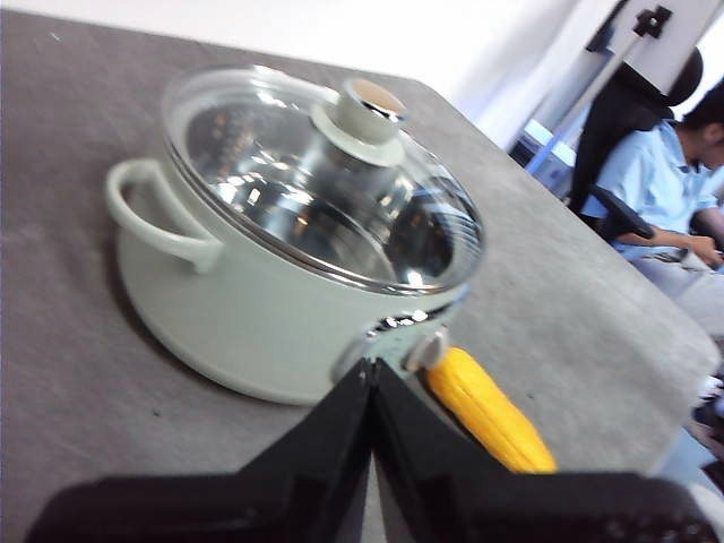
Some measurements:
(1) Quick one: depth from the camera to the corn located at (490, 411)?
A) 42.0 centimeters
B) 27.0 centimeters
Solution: A
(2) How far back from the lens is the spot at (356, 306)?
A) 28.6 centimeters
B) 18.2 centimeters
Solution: A
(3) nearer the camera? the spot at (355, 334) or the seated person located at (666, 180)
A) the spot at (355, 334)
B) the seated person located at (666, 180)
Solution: A
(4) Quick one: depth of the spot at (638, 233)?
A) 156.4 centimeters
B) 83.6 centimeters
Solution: A
